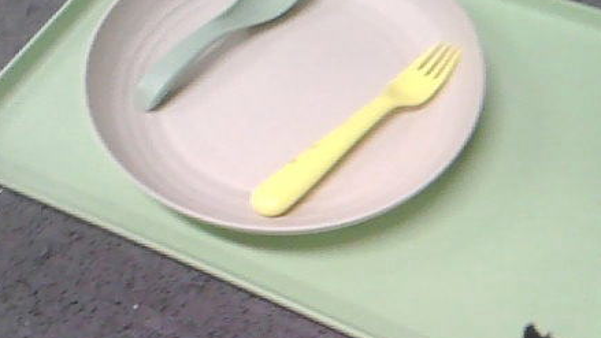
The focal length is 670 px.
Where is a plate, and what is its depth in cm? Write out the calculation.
Position in the image: (282, 82)
Edges: (87, 89), (484, 77)
Size in pixels = √((484 − 87)² + (89 − 77)²) = 397 px
Actual size ≈ 22.2 cm
Depth = focal length × actual size ÷ size in pixels = 670 × 22.2 ÷ 397 = 37.5 cm
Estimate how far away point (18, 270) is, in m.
0.348
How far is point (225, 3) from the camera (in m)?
0.447
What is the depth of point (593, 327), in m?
0.330
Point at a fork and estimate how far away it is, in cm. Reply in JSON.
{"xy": [416, 84], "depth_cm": 40.1}
